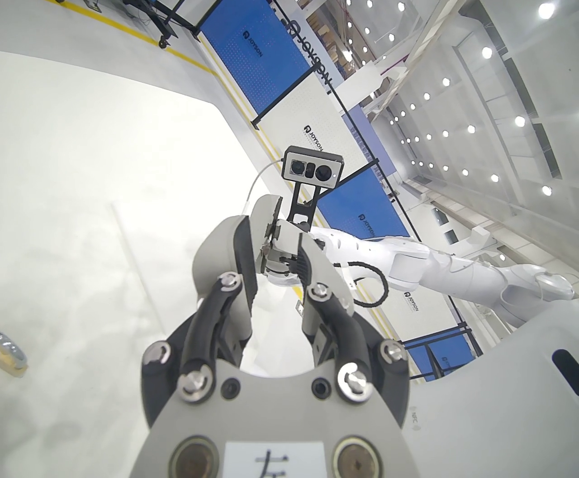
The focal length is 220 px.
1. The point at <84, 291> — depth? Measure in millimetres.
Roughly 229 mm
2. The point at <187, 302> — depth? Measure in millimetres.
Roughly 329 mm
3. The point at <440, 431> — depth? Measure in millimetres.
Roughly 290 mm
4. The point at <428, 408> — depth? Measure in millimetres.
Roughly 331 mm
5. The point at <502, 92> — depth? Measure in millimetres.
Roughly 3604 mm
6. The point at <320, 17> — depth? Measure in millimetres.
Roughly 5420 mm
